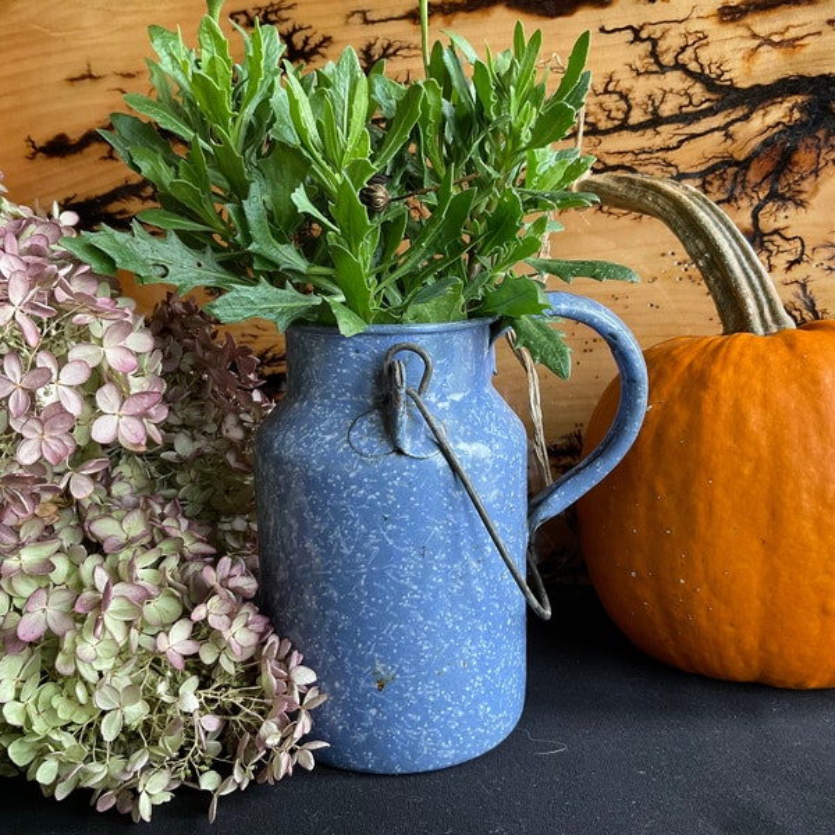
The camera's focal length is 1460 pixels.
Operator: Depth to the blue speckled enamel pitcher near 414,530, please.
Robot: 611 mm, roughly.
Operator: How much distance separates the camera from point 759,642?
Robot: About 688 mm.
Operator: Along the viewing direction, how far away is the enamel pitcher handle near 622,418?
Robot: It's 658 mm away.
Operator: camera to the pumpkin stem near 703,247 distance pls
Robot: Somewhere near 726 mm.
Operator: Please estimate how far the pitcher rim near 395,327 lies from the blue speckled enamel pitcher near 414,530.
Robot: It's about 85 mm.
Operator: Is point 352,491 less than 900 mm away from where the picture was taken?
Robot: Yes.
